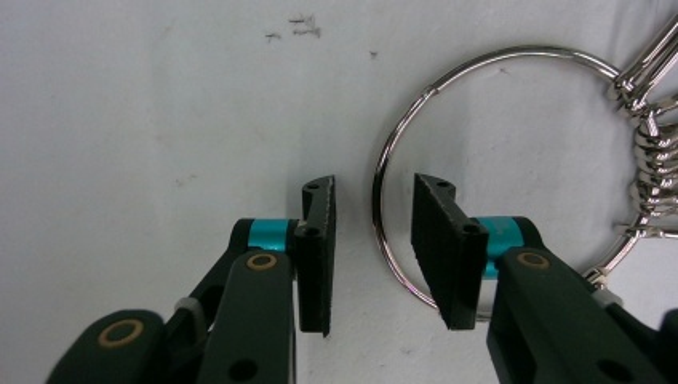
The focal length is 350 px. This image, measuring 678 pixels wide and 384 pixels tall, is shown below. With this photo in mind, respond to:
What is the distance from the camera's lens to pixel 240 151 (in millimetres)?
106

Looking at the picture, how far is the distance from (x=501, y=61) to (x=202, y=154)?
0.093 metres

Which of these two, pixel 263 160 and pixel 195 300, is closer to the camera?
pixel 195 300

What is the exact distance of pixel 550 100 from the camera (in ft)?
0.337

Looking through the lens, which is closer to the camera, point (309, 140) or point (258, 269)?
point (258, 269)

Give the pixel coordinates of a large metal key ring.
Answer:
(384, 152)

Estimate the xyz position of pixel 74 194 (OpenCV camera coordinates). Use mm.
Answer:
(-84, 1, 109)

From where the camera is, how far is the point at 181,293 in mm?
117

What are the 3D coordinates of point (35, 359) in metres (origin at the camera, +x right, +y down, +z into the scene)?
(-0.108, 0.060, 0.123)

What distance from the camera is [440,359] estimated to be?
0.402 ft

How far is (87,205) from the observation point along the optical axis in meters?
0.110

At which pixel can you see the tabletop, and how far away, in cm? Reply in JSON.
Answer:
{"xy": [162, 120], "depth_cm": 10.4}

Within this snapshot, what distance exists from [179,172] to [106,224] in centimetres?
3.1

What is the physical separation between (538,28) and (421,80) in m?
0.036

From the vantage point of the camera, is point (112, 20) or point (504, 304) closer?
point (504, 304)

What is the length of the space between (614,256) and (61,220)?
18.0 centimetres

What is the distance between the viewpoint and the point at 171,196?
0.359 feet

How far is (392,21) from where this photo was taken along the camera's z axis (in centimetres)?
9.8

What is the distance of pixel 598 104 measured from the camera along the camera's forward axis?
10.3 cm
